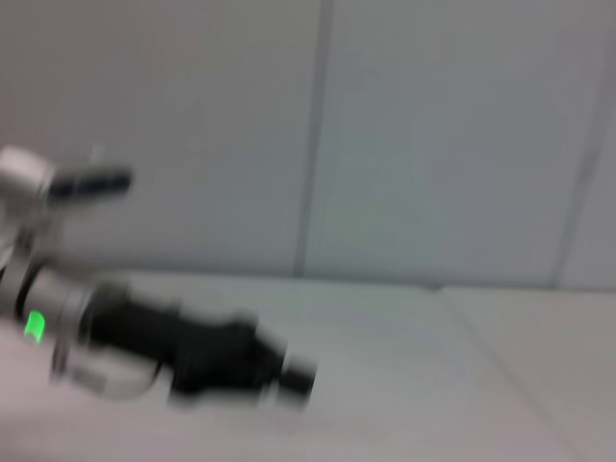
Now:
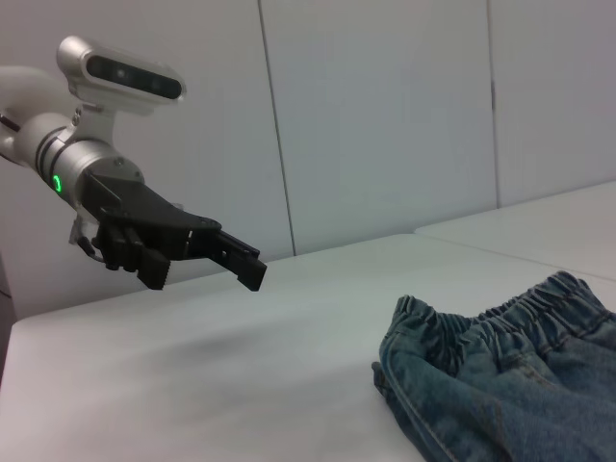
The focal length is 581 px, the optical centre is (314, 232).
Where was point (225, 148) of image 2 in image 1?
[261, 134]
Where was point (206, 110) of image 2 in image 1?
[250, 87]
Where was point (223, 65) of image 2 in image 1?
[283, 41]
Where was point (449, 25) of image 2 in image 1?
[584, 58]
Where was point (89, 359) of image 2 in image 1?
[13, 350]
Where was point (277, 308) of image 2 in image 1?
hidden
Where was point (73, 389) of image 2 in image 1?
out of view
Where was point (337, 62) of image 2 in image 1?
[424, 69]
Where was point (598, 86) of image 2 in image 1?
out of view
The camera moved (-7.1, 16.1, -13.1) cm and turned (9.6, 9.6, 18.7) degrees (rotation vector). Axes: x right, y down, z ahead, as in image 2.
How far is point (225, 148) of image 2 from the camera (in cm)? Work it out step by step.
Match in image 1: (261, 134)
Lens distortion: small
Without the rotation = (261, 134) rotated by (-9.6, -9.6, -18.7) degrees = (149, 268)
Parallax in y = 268 - 148 = 120 px
Pixels from centre = 268 - 232 = 36 px
Depth = (focal length * move down - pixels from centre * move ahead) / parallax = (581 * 16.1 - 36 * (-13.1)) / 120 = (9354.1 - (-471.6)) / 120 = 9825.7 / 120 = 81.9 cm
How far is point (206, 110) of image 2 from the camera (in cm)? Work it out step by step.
Match in image 1: (250, 87)
Lens distortion: small
Without the rotation = (250, 87) rotated by (-9.6, -9.6, -18.7) degrees = (124, 226)
Parallax in y = 226 - 110 = 116 px
Pixels from centre = 226 - 232 = -6 px
Depth = (focal length * move down - pixels from centre * move ahead) / parallax = (581 * 16.1 - (-6) * (-13.1)) / 116 = (9354.1 - 78.6) / 116 = 9275.5 / 116 = 80.0 cm
